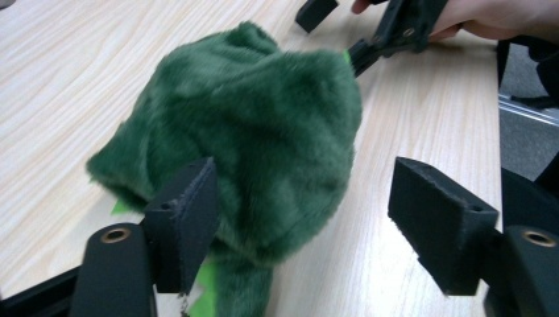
Q: Check the photo: how much farther is point (32,168) than point (239,40)? Answer in centimetres. Tell me briefly.
A: 4.7 centimeters.
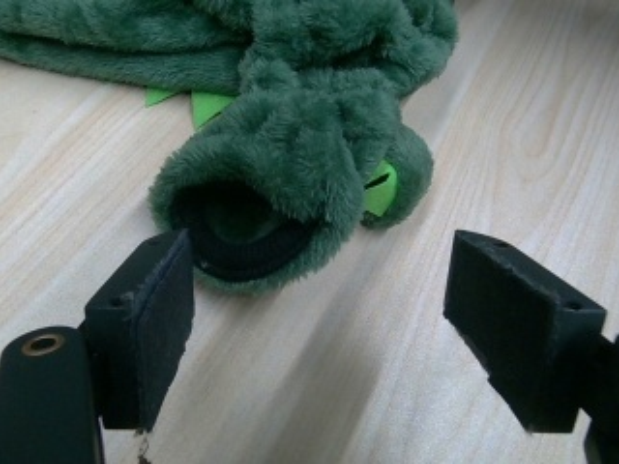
Q: Check the photo: how much farther is point (99,157) than point (115,327)? Answer in centimetres. Tell me briefly.
A: 8.1 centimeters.
